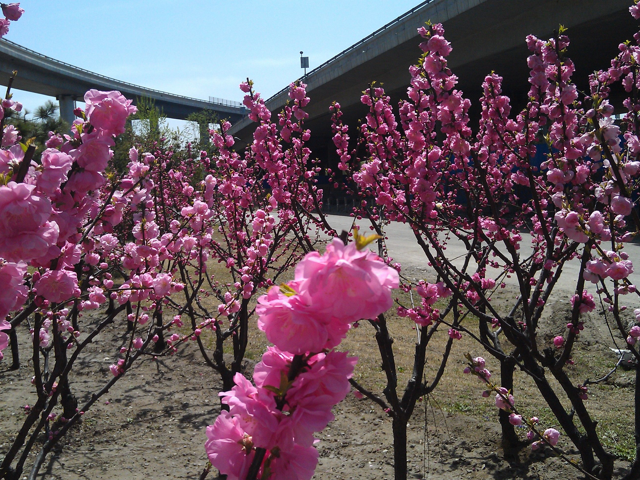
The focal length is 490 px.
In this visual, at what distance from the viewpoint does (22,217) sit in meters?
1.20

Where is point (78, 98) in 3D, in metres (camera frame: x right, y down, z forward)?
(-19.17, -11.22, 37.79)

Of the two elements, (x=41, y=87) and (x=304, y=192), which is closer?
(x=304, y=192)

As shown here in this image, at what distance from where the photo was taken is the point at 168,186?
32.3ft

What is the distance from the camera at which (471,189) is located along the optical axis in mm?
3562

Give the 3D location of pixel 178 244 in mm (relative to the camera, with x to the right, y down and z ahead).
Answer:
(-1090, 37, 3687)

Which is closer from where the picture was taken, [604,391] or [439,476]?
[439,476]

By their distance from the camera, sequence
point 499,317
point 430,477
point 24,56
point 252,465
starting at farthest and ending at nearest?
point 24,56
point 430,477
point 499,317
point 252,465

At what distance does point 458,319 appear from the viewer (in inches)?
149

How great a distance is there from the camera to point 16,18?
7.08 feet

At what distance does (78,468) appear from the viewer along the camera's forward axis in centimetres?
404

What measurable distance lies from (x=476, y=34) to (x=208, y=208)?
1562 centimetres

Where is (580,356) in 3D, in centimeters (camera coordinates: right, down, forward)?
(319, 143, 613)

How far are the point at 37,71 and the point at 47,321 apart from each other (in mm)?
33347

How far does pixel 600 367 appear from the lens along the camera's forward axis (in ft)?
19.0

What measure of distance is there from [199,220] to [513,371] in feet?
12.9

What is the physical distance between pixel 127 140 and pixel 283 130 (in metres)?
21.2

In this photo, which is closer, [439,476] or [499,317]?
[499,317]

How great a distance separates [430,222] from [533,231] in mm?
826

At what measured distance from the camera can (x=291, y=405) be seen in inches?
37.1

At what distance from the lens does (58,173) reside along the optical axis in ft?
4.33

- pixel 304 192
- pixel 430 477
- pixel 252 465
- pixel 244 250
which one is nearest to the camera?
pixel 252 465

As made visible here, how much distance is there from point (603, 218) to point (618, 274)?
30 centimetres
